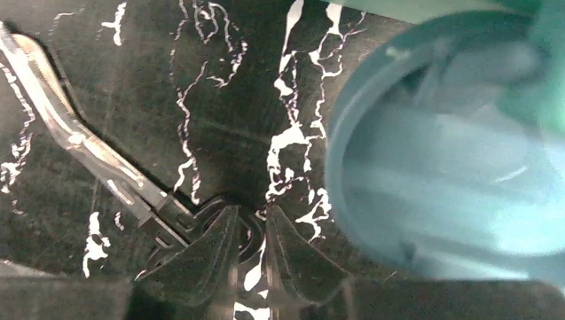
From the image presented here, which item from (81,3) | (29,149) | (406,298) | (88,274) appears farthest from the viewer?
(88,274)

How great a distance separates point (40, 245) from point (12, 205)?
2.4 centimetres

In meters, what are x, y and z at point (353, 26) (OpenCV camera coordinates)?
(0.026, -0.050, 0.145)

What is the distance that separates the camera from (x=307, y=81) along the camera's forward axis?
15.3 cm

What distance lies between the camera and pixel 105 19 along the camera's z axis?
0.14 meters

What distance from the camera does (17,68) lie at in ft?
0.50

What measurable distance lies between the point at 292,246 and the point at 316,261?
1.2 cm

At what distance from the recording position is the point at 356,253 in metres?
0.18

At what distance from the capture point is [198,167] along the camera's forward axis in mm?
166

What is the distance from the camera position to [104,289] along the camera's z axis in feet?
0.12

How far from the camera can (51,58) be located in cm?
15.1

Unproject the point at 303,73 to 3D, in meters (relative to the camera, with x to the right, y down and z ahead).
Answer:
(0.008, -0.034, 0.151)

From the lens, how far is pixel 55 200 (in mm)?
173

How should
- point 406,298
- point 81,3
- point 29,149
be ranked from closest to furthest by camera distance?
1. point 406,298
2. point 81,3
3. point 29,149

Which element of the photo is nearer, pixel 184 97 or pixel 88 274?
pixel 184 97

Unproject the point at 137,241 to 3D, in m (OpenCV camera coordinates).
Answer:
(-0.070, 0.039, 0.180)

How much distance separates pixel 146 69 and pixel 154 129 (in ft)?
0.08

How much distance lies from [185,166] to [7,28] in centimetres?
9.0

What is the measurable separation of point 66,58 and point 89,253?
0.09 metres

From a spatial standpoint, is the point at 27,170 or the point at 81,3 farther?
the point at 27,170

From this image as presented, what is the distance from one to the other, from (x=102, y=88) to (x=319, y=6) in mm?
93

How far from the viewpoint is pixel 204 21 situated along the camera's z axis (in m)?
0.14
